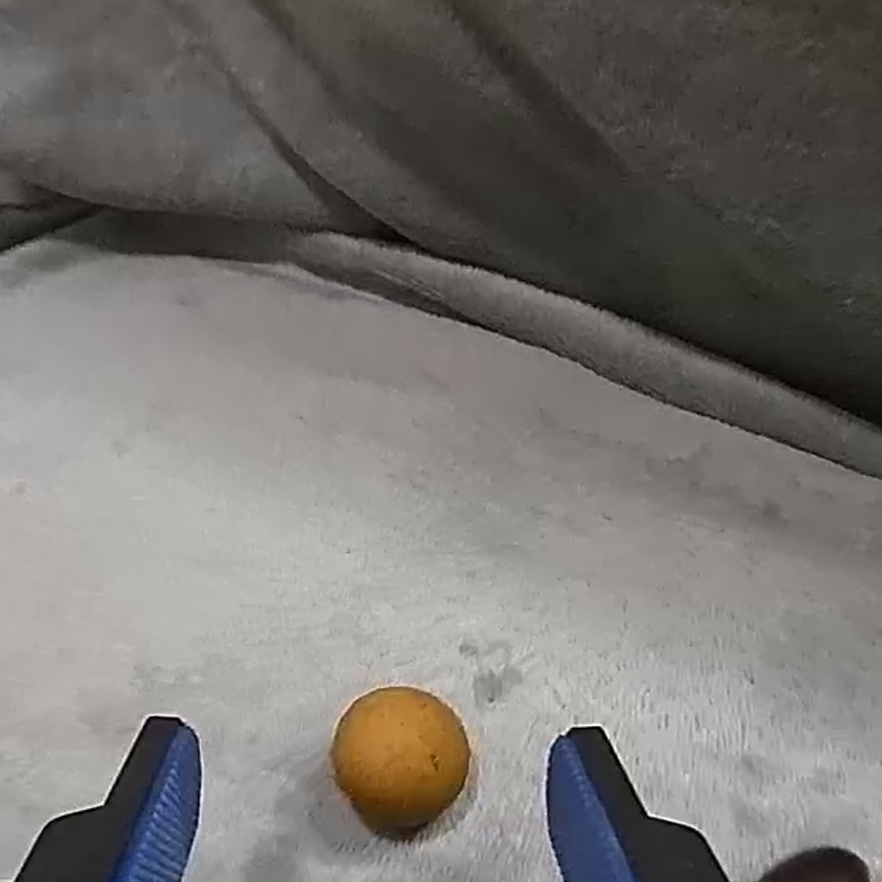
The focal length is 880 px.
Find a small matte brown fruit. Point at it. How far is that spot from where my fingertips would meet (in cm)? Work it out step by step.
Where the fingertips would meet: pixel (371, 764), depth ≈ 12.9 cm
Small matte brown fruit: pixel (399, 758), depth ≈ 14.1 cm
Forward = object depth − fingertip depth = 14.1 − 12.9 = 1.2 cm
Right of the fingertips ≈ 0.5 cm
Down from the fingertips ≈ 0.2 cm
Distance = √(forward² + right² + down²) = √(1.2² + 0.5² + 0.2²) = 1.3 cm
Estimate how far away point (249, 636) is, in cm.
18.7
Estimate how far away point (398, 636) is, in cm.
18.0
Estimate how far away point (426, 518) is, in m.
0.200
